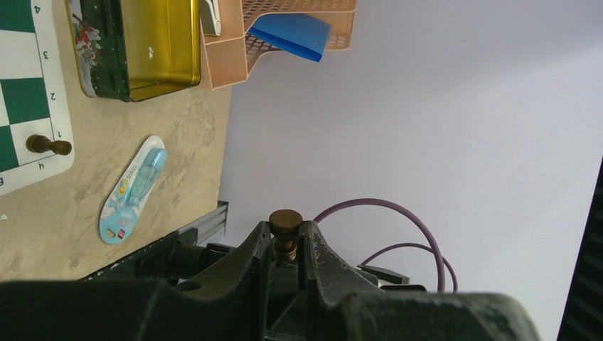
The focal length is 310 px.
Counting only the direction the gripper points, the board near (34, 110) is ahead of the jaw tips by 14.5 cm.
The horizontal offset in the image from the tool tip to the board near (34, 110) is 23.8 cm left.
